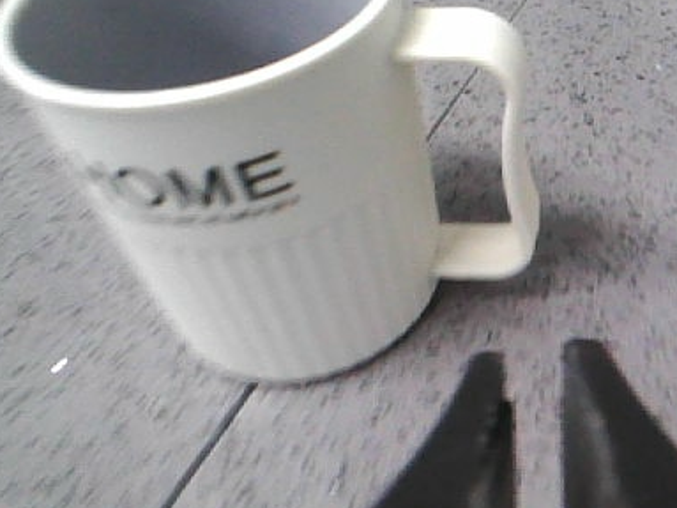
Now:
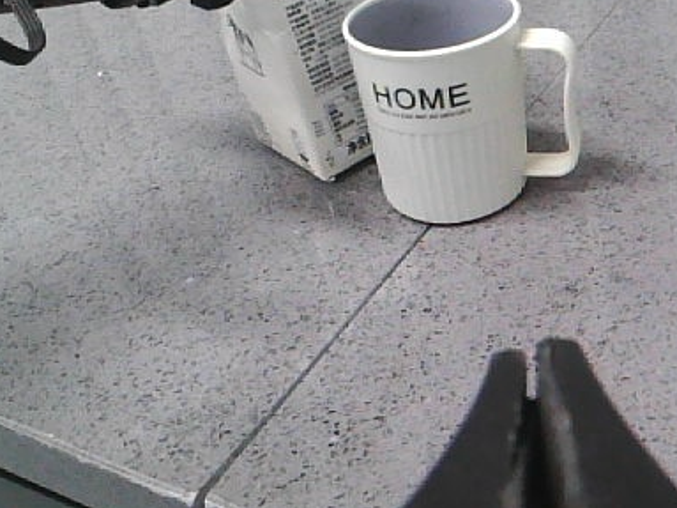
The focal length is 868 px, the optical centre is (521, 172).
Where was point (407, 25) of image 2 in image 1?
out of view
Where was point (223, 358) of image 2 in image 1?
out of view
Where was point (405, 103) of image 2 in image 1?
[146, 196]
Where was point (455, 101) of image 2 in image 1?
[256, 190]
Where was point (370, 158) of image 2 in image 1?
hidden
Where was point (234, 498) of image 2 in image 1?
out of view
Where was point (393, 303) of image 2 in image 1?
out of view
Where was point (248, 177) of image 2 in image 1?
out of view
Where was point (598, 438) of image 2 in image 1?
on the gripper
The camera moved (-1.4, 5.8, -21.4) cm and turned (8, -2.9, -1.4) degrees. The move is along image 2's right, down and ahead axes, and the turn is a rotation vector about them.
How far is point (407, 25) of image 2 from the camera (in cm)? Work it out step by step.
In image 1: out of view, so can't triangulate
Depth by eye: about 43.5 cm
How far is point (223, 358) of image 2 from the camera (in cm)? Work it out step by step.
In image 1: out of view, so can't triangulate
Depth by eye: about 36.7 cm
